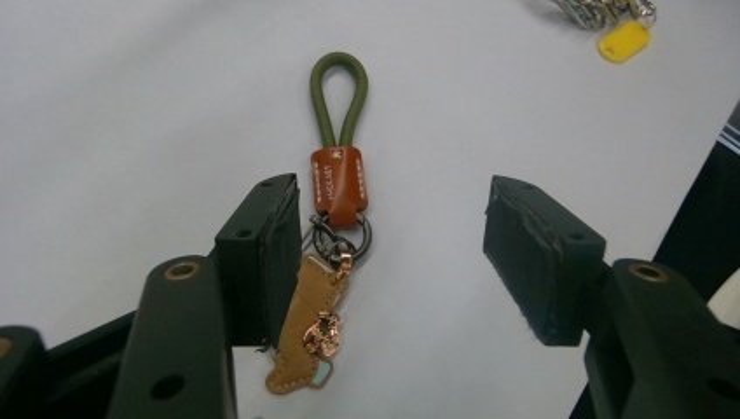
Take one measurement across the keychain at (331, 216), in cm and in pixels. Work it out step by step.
Actual size ≈ 17.2 cm
Edge pixels: (307, 386), (355, 59)
Size in pixels = √((355 - 307)² + (386 - 59)²) = 331 px
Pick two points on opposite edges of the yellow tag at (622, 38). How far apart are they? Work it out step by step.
Actual size ≈ 2.2 cm
Edge pixels: (615, 28), (632, 54)
Size in pixels = √((632 - 615)² + (54 - 28)²) = 31 px
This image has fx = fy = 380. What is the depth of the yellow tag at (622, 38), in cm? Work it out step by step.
Depth = focal length × actual size / size in pixels = 380 × 2.2 / 31 = 27.0 cm
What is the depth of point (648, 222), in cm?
21.4
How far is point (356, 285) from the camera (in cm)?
17.9
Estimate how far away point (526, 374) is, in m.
0.175
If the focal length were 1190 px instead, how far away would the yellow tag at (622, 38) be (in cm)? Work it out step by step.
Depth = focal length × actual size / size in pixels = 1190 × 2.2 / 31 = 84.5 cm
